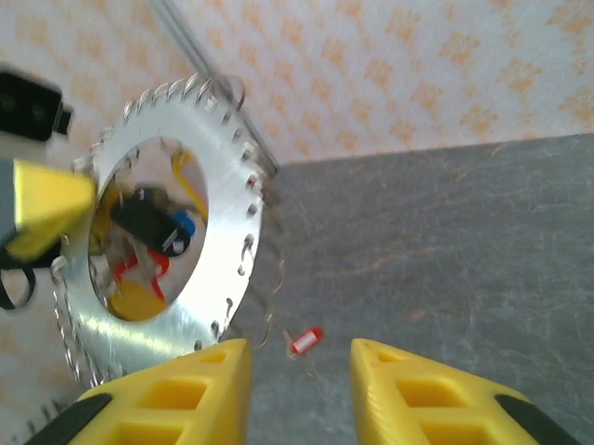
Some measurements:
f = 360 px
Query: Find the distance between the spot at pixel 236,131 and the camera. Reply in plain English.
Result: The depth is 146 millimeters.
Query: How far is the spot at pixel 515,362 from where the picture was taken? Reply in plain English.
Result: Its depth is about 339 millimeters.
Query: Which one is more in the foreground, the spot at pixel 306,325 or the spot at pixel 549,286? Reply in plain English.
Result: The nearer one is the spot at pixel 549,286.
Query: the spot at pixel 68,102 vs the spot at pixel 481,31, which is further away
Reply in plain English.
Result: the spot at pixel 68,102
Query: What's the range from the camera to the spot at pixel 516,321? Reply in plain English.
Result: 366 millimeters, roughly.
